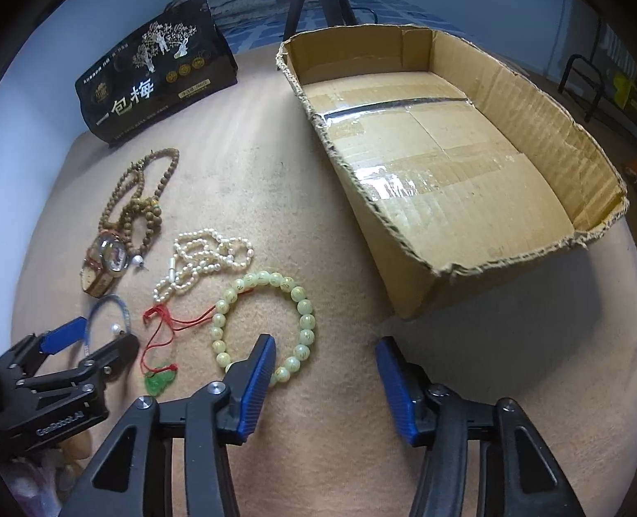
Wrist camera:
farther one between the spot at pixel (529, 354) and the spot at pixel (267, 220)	the spot at pixel (267, 220)
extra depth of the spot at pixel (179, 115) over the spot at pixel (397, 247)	193 mm
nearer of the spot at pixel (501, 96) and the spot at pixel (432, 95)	the spot at pixel (501, 96)
